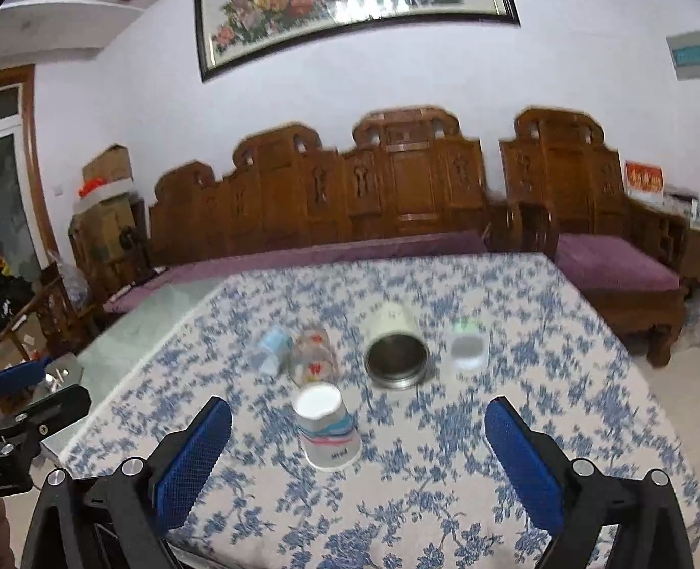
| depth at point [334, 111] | 145.8 centimetres. |
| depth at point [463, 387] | 40.2 centimetres. |
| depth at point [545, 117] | 117.5 centimetres. |
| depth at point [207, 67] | 145.0 centimetres. |
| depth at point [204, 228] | 178.9 centimetres. |
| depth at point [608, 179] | 113.8 centimetres. |
